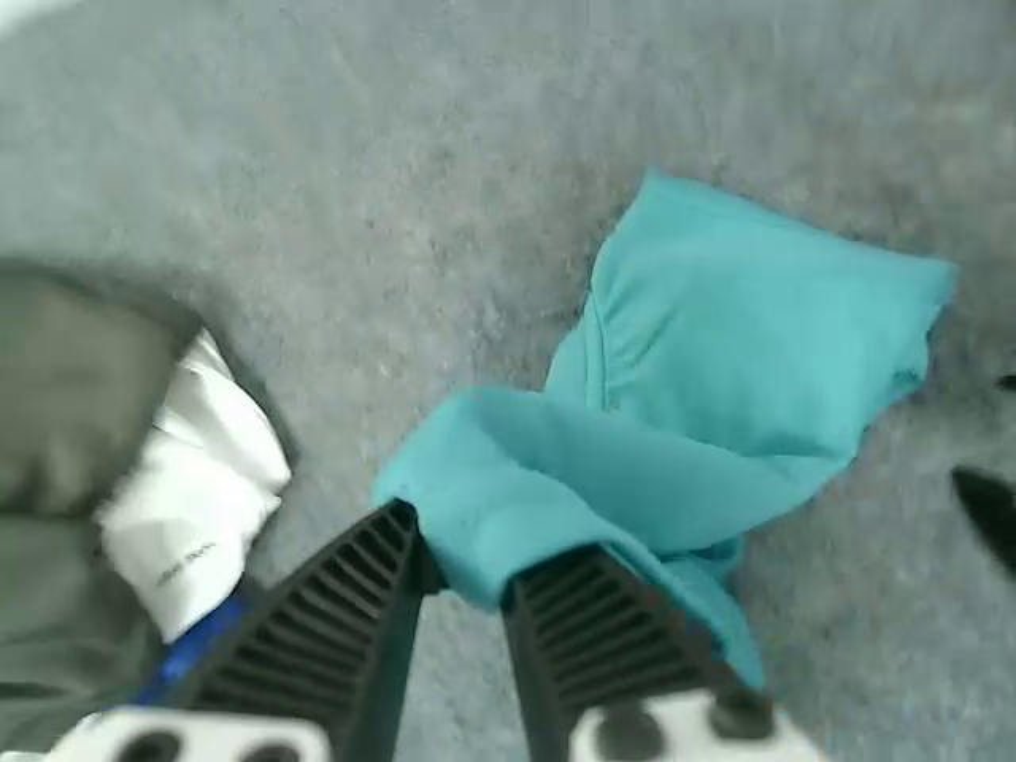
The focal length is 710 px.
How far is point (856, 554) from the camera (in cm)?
27.7
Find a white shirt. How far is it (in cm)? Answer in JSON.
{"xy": [191, 494], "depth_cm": 28.0}
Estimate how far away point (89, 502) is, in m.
0.27
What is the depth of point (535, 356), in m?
0.30
